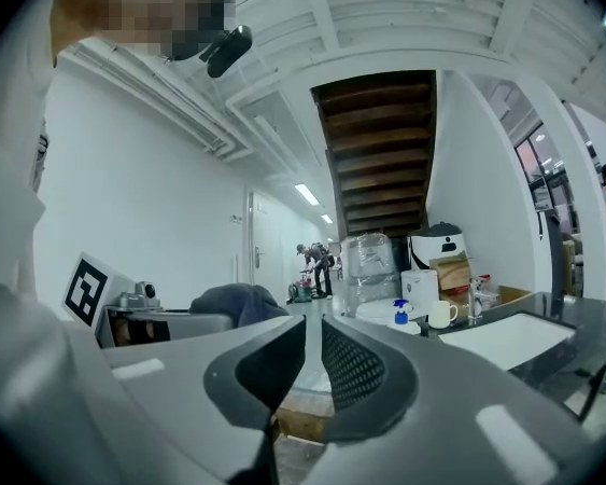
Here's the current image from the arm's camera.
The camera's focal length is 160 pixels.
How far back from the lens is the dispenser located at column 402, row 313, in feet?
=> 1.1 ft
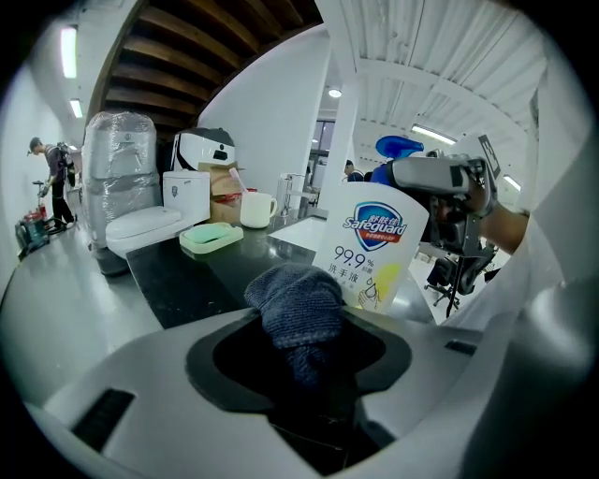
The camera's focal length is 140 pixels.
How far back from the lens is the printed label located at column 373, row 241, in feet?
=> 0.4 ft
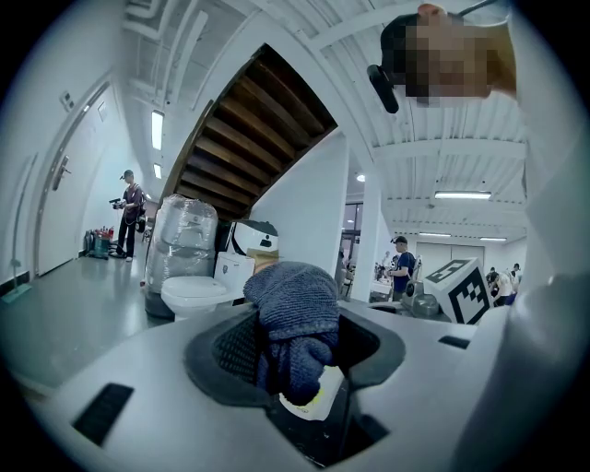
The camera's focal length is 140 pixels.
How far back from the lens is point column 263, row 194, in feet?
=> 7.1 ft
